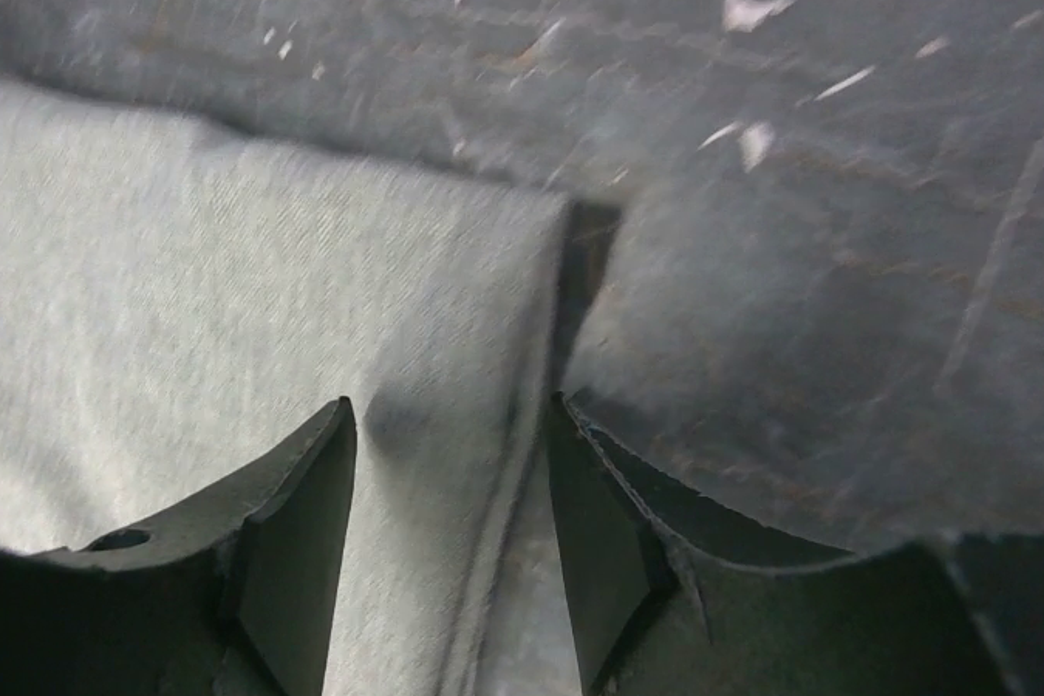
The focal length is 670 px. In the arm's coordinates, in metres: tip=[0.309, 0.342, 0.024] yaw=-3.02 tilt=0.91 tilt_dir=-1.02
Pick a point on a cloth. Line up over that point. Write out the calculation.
Cloth: pixel (203, 277)
Going straight down, the gripper lands at: (470, 405)
Gap right in the picture ≈ -0.082 m
Gap up in the picture ≈ 0.030 m
Picture right, in the arm's axes = (cos(yaw), sin(yaw)) = (cos(-3.02), sin(-3.02)) = (-0.993, -0.121)
Picture up, in the arm's axes = (-sin(yaw), cos(yaw)) = (0.121, -0.993)
Move = gap right × picture right + gap up × picture up = -0.082 × (-0.993, -0.121) + 0.030 × (0.121, -0.993) = (0.085, -0.020) m
Goal = tip + move = (0.309, 0.342) + (0.085, -0.020) = (0.394, 0.322) m
Length of the move = √(0.085² + (-0.020)²) = 0.087 m
Lined up before moving (within 0.02 m)? 0.087 ≥ 0.02, so no
